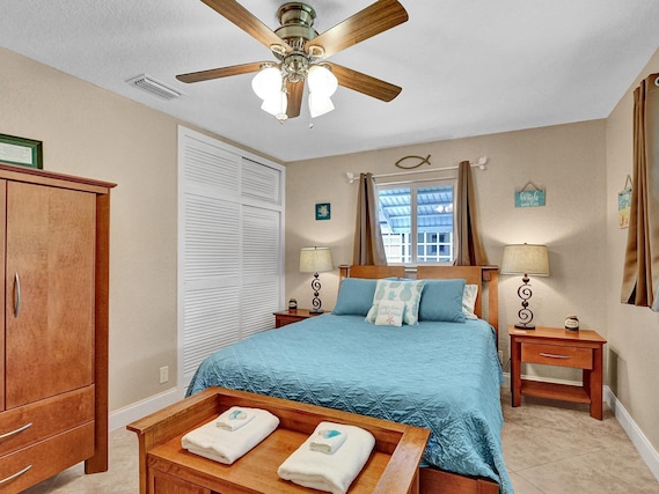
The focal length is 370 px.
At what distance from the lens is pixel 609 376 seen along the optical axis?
10.1 feet

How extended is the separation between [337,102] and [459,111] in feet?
3.35

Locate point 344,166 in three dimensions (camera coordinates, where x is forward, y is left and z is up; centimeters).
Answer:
(425, -17, 94)

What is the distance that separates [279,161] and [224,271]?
1.64 metres

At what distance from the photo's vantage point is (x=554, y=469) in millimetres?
2129

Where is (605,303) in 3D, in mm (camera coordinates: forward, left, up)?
(3181, -2353, -485)

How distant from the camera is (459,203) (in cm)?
363

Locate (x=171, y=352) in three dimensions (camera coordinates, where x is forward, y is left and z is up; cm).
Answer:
(307, 133, -89)

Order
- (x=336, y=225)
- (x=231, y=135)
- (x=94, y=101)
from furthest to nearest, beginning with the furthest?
(x=336, y=225)
(x=231, y=135)
(x=94, y=101)

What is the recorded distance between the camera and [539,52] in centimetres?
216

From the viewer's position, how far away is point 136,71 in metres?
2.33

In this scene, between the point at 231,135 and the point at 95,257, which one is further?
the point at 231,135

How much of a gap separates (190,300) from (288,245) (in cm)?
159

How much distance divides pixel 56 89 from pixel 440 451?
2.95m

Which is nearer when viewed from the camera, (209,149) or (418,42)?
(418,42)

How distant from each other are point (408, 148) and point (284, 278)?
211cm

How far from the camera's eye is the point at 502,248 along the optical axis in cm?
354

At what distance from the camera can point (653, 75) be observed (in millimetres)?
1953

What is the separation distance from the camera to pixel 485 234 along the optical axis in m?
3.60

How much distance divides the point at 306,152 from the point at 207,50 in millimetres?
2148

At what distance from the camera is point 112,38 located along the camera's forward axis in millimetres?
1984

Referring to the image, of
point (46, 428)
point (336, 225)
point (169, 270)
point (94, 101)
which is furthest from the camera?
point (336, 225)

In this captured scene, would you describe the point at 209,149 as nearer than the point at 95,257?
No
